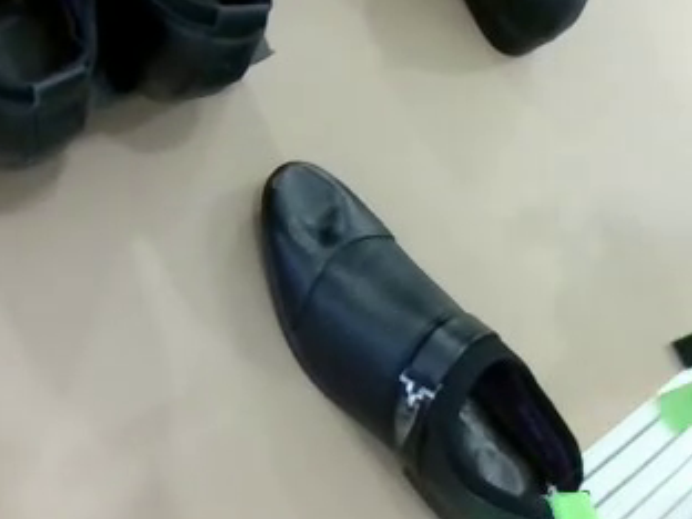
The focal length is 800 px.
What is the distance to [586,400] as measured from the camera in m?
0.579

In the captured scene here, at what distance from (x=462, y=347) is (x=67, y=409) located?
0.737ft

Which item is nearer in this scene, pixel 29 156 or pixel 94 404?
pixel 29 156

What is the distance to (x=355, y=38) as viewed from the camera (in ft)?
1.886

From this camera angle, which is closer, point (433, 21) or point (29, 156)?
point (29, 156)

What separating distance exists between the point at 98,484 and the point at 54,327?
0.307 feet

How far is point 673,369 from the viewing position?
2.051ft

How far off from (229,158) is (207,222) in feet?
0.154

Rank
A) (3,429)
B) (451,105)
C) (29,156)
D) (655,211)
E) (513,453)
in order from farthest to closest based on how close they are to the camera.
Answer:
(655,211) > (451,105) > (513,453) > (3,429) > (29,156)

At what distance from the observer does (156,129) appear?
0.494 meters

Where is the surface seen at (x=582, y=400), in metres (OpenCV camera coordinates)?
(0.177, 0.104, 0.578)

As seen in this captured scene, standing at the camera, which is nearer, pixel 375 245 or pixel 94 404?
pixel 94 404

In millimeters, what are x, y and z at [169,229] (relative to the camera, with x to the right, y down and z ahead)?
(-107, -19, 482)

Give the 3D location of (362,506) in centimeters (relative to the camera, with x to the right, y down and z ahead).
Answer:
(1.1, 15.4, 48.7)

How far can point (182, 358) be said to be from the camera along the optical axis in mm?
465

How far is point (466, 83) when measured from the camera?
60.6 centimetres

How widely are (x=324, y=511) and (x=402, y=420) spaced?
85 millimetres

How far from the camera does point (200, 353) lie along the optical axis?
0.471 m

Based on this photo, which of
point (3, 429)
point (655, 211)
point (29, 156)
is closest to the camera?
point (29, 156)

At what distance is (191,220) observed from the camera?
489 millimetres

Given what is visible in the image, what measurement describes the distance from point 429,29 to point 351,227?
207mm

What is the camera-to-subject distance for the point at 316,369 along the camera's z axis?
0.479 m

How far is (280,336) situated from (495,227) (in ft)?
0.618
